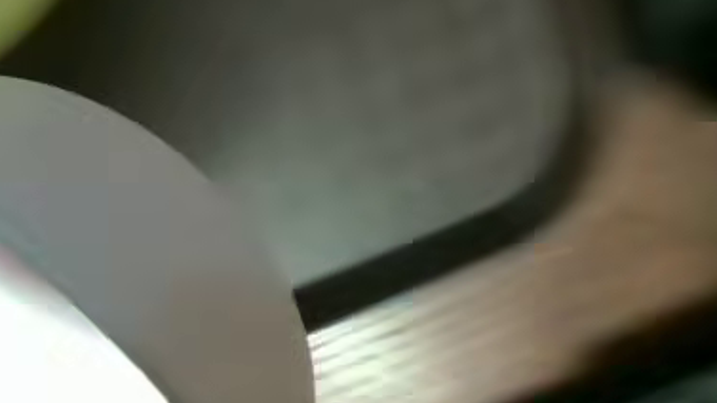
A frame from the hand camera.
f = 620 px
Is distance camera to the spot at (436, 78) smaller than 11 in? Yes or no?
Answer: yes
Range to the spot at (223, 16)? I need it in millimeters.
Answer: Looks like 179 mm.
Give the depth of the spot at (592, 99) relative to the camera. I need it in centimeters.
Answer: That's 21.3 cm.
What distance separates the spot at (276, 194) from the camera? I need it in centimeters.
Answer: The spot at (276, 194) sits about 19.9 cm away.
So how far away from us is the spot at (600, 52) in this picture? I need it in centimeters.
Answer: I'd estimate 20.8 cm.
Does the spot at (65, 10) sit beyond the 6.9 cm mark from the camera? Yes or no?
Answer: yes
